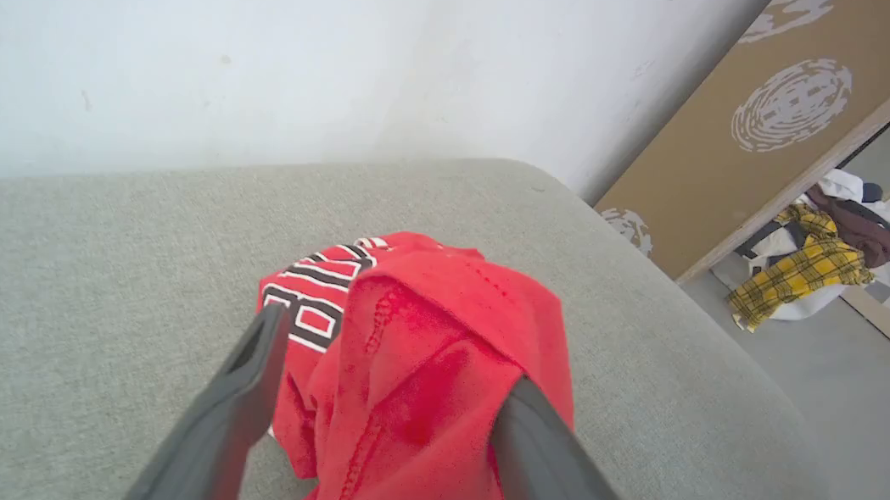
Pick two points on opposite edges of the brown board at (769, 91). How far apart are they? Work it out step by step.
Physical span ≈ 26.1 cm
Edges: (726, 55), (842, 154)
Apparent span = √((842 - 726)² + (154 - 55)²) = 153 px
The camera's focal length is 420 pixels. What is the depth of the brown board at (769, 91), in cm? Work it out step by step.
Distance = focal length × physical span / apparent span = 420 × 26.1 / 153 = 71.6 cm
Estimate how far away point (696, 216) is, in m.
0.84
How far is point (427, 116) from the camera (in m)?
0.59
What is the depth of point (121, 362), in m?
0.21
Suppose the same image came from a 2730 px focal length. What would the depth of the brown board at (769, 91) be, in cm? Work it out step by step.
Distance = focal length × physical span / apparent span = 2730 × 26.1 / 153 = 465.7 cm
